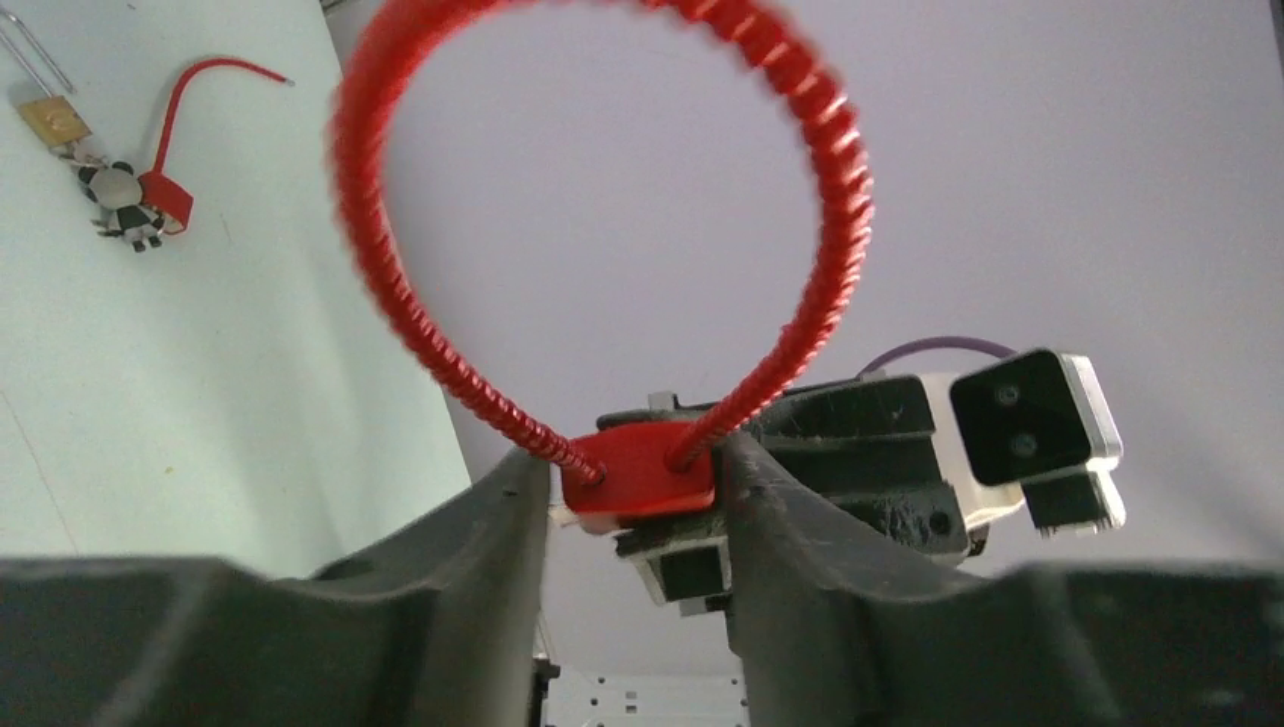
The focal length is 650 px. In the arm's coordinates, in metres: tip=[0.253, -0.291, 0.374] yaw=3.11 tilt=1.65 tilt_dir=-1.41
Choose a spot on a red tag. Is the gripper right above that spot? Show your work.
Red tag: pixel (644, 491)
Spot straight below the gripper: left of the image
Gap right in the image ~ -0.002 m
Gap up in the image ~ -0.017 m
Image right, in the arm's axes = (cos(yaw), sin(yaw)) = (cos(3.11), sin(3.11)) = (-1.000, 0.032)
Image up, in the arm's axes = (-sin(yaw), cos(yaw)) = (-0.032, -1.000)
Move = gap right * image right + gap up * image up = -0.002 * (-1.000, 0.032) + (-0.017) * (-0.032, -1.000) = (0.003, 0.017) m
Goal = tip + move = (0.253, -0.291) + (0.003, 0.017) = (0.256, -0.274) m
Length of the move = sqrt(0.003**2 + 0.017**2) = 0.017 m
Lined up (within 0.02 m)? 0.017 < 0.02, so yes
